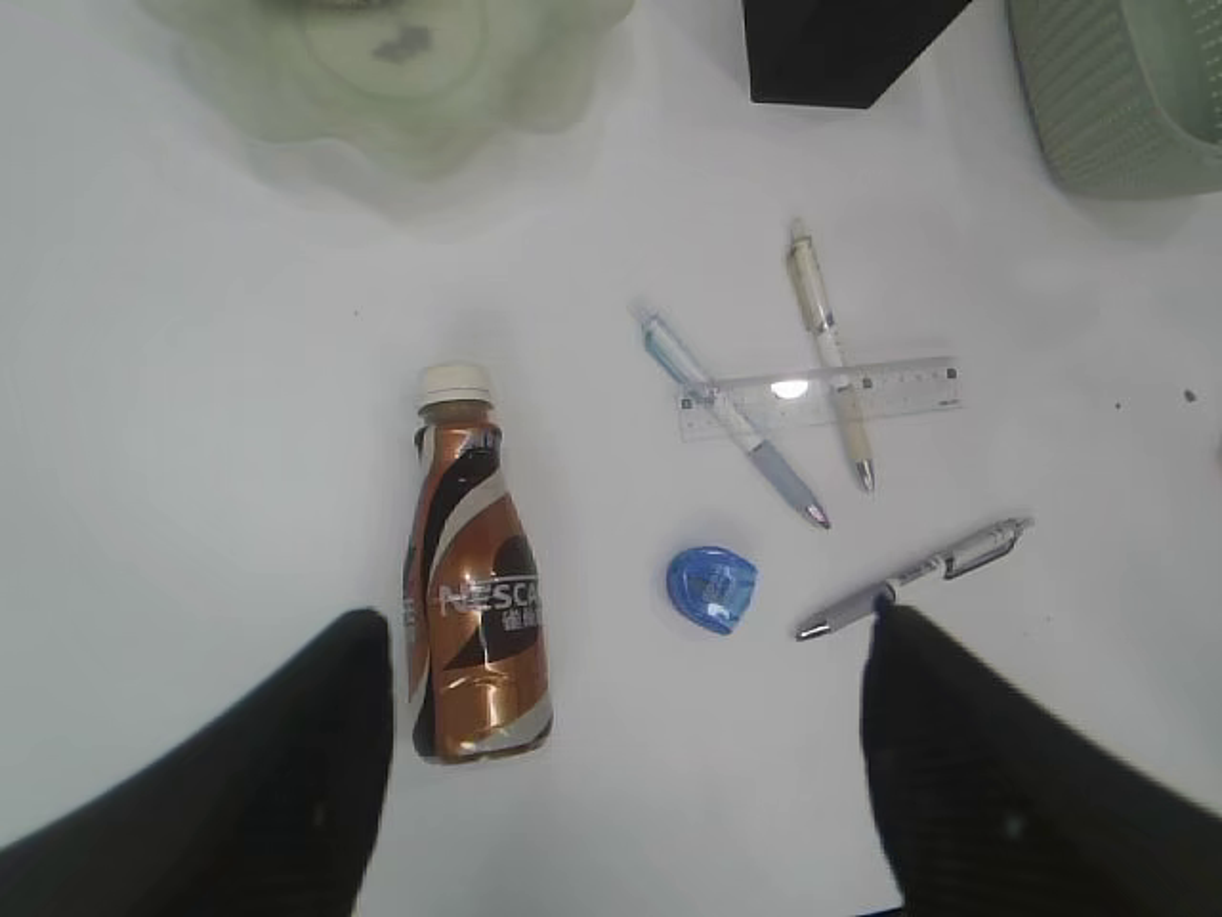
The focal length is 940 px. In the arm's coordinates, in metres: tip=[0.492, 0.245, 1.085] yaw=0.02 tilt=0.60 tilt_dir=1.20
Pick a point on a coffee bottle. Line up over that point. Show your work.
Coffee bottle: pixel (472, 575)
Spot straight below the gripper: (450, 623)
Offset right in the image ~ 0.008 m
Offset up in the image ~ 0.019 m
Image right, in the arm's axes = (cos(yaw), sin(yaw)) = (cos(0.02), sin(0.02)) = (1.000, 0.020)
Image up, in the arm's axes = (-sin(yaw), cos(yaw)) = (-0.020, 1.000)
Move = offset right * image right + offset up * image up = 0.008 * (1.000, 0.020) + 0.019 * (-0.020, 1.000) = (0.008, 0.019) m
New position = tip + move = (0.492, 0.245) + (0.008, 0.019) = (0.500, 0.264) m
Distance to move = sqrt(0.008**2 + 0.019**2) = 0.021 m
Lined up before moving (within 0.02 m)? 0.021 >= 0.02, so no
